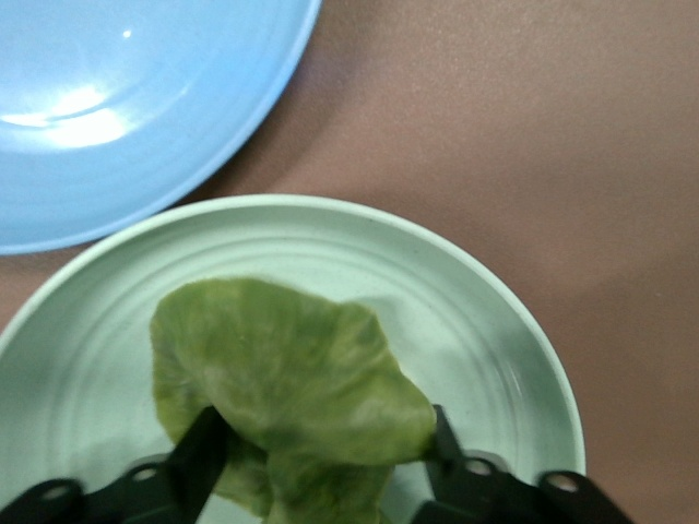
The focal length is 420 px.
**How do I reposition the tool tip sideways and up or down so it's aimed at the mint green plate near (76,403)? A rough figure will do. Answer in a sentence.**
To aim the arm at the mint green plate near (76,403), jog it 9 cm to the left and 1 cm up.

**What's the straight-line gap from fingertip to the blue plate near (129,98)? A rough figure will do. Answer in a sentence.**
The separation between the fingertips and the blue plate near (129,98) measures 13 cm.

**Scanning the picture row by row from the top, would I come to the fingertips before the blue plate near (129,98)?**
No.

